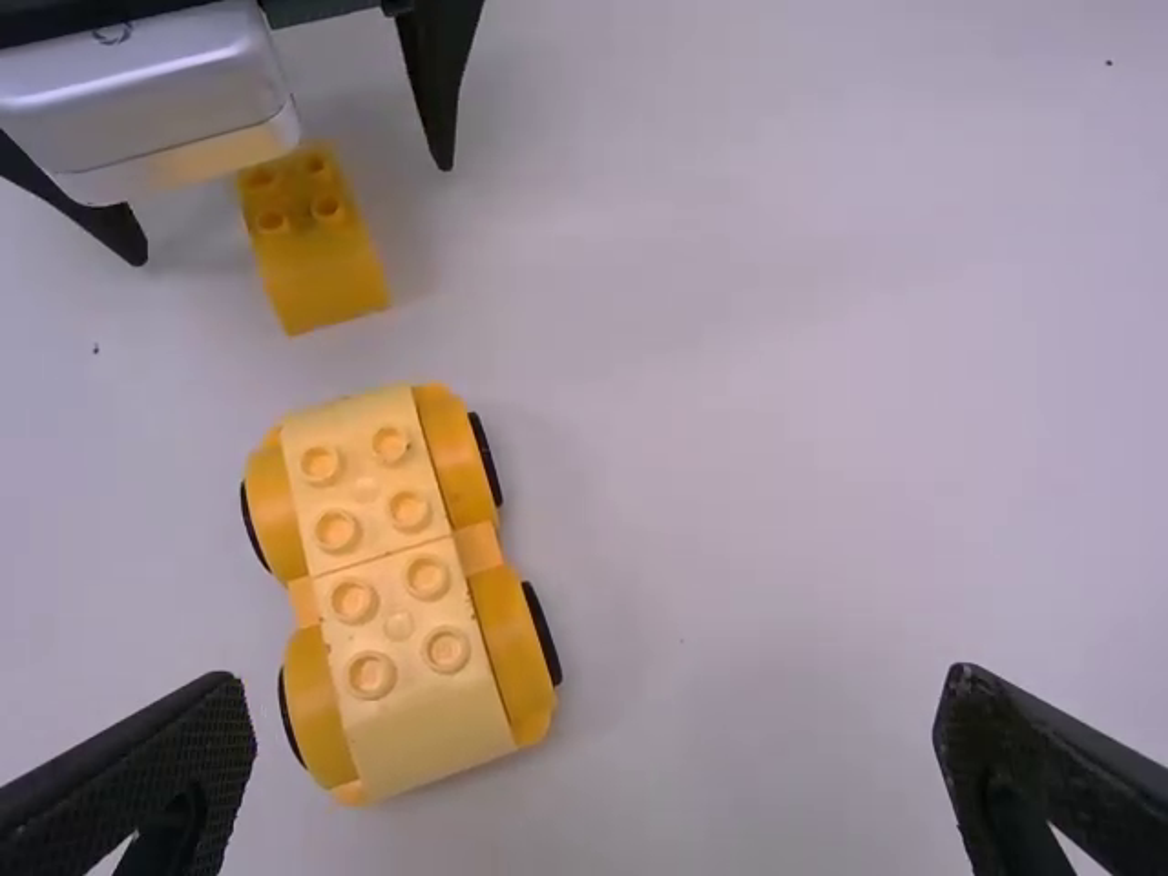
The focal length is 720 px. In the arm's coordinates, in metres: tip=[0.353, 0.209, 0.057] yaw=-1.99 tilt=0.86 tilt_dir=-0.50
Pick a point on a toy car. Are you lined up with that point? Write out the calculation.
Toy car: pixel (431, 690)
Where the gripper would land if lowered straight down: (562, 729)
Error right in the picture ≈ -0.029 m
Error up in the picture ≈ 0.007 m
Picture right, in the arm's axes = (cos(yaw), sin(yaw)) = (cos(-1.99), sin(-1.99)) = (-0.407, -0.913)
Picture up, in the arm's axes = (-sin(yaw), cos(yaw)) = (0.913, -0.407)
Move = error right · picture right + error up · picture up = -0.029 · (-0.407, -0.913) + 0.007 · (0.913, -0.407) = (0.018, 0.024) m
New position = tip + move = (0.353, 0.209) + (0.018, 0.024) = (0.371, 0.233) m
Length of the move = √(0.018² + 0.024²) = 0.030 m
Lined up (within 0.02 m)? 0.030 ≥ 0.02, so no
